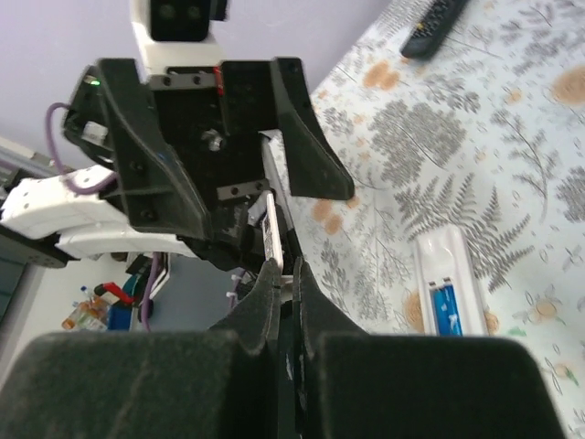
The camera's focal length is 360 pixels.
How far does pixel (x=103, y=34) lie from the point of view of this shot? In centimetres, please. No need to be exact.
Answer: 57 cm from the camera.
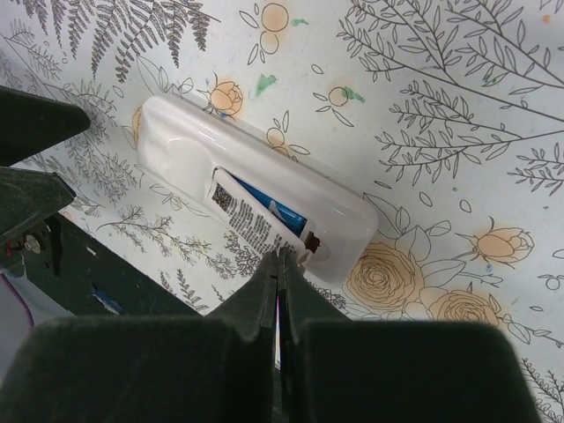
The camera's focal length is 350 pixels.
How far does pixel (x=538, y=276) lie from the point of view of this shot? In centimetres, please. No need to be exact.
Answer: 14 cm from the camera.
